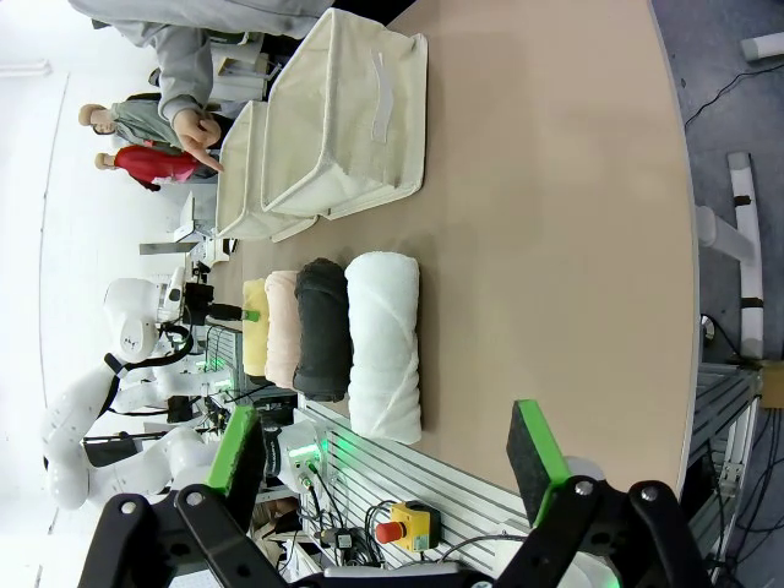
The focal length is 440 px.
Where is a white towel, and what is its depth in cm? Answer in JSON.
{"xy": [385, 410], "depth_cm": 46.5}
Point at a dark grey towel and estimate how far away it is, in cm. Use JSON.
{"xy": [322, 373], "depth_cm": 62.6}
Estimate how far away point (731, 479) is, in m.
0.717
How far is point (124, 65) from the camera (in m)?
4.057
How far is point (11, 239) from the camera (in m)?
3.401
